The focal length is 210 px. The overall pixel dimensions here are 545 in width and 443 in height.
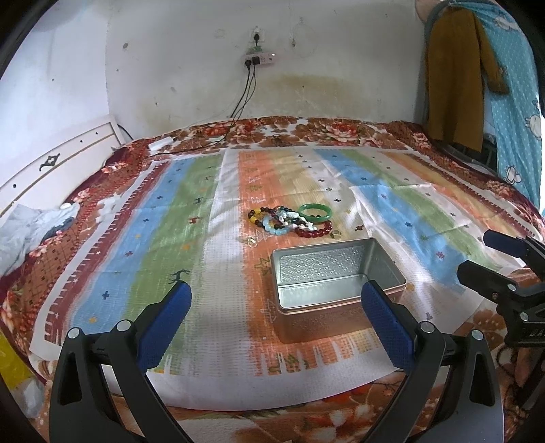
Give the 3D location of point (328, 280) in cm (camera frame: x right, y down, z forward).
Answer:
(7.6, 8.0, 29.1)

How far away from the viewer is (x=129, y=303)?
24.2 cm

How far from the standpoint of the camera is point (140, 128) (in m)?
1.01

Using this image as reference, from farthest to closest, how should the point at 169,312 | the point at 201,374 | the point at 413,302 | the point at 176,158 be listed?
the point at 176,158 > the point at 413,302 > the point at 201,374 > the point at 169,312

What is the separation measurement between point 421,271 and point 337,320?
7.75 inches

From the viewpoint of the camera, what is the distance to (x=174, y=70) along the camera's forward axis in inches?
33.49

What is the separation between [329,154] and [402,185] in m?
0.33

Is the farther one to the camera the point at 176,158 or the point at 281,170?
the point at 176,158

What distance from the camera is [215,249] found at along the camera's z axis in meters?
0.35

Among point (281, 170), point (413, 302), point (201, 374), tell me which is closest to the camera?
point (201, 374)

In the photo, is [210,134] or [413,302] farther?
[210,134]

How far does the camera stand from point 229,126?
41.83 inches

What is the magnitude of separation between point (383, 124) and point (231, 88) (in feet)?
3.10

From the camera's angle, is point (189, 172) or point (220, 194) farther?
point (189, 172)

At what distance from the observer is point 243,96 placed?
1012mm

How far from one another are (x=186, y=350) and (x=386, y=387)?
233 millimetres

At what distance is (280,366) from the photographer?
188mm

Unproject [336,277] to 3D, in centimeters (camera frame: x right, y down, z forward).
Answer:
(8.8, 7.7, 29.1)

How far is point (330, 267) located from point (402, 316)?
0.686 ft

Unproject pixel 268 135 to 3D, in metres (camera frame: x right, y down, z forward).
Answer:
(-0.040, -0.454, 0.993)

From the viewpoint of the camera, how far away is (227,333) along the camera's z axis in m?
0.22

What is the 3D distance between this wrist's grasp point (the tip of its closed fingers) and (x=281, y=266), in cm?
13.7

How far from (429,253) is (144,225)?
613 mm

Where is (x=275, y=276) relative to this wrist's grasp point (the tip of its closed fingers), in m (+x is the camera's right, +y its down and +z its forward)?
(-0.001, 0.021, 0.092)

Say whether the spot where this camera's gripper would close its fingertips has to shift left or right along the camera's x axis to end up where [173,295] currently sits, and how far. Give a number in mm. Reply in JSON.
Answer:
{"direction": "left", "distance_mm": 50}

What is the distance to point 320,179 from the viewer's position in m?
0.59

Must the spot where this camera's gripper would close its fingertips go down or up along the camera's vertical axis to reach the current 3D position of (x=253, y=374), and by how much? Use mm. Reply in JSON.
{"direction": "down", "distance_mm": 123}
